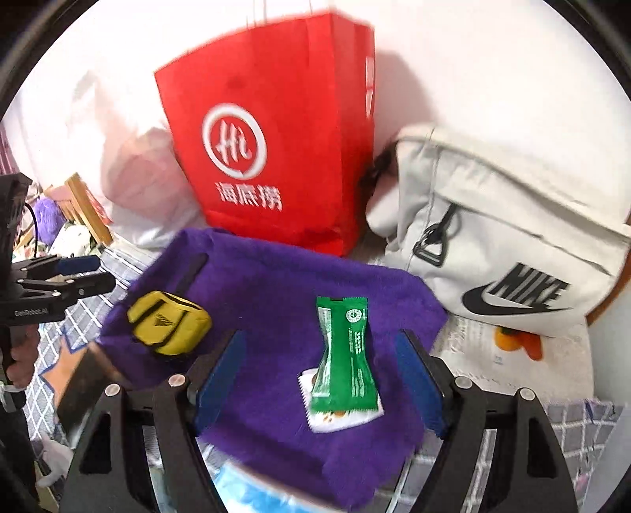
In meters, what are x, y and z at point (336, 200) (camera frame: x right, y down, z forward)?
(0.015, -0.065, 0.226)

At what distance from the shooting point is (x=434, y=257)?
0.21 meters

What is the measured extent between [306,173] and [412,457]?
272 millimetres

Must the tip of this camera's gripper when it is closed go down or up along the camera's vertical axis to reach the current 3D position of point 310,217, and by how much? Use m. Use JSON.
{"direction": "up", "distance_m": 0.089}

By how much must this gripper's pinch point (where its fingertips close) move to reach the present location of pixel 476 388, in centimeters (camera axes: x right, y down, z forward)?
(5.3, 0.5, -6.5)

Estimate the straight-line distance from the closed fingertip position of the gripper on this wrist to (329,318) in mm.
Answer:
116

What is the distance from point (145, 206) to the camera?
0.28 meters

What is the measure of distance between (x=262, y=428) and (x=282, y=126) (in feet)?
0.86

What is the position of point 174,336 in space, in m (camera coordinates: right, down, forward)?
(-0.149, 0.069, 0.209)

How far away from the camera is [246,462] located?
12.7cm

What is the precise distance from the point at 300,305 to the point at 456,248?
16.9 cm

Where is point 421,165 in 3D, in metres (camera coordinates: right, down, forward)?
(0.088, -0.090, 0.185)

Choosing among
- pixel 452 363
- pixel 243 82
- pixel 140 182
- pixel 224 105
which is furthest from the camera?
pixel 140 182

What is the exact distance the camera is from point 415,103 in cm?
22.3

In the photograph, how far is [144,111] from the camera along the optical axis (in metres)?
0.23

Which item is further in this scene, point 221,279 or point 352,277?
point 221,279

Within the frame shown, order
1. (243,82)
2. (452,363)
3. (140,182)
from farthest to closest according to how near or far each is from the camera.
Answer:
(140,182) → (452,363) → (243,82)

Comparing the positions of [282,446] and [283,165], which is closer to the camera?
[282,446]

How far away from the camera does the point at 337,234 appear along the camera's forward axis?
0.26 m

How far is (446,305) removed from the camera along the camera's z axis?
227mm

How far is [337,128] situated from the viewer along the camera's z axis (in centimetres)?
17.2

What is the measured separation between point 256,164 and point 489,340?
1.027 feet

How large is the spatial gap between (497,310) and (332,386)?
179 mm

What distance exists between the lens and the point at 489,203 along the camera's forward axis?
16.1 centimetres

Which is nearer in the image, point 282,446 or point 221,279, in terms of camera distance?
point 282,446

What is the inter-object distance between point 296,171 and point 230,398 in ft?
0.73

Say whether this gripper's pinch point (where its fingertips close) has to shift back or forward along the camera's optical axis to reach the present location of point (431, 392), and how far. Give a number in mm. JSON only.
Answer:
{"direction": "back", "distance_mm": 59}
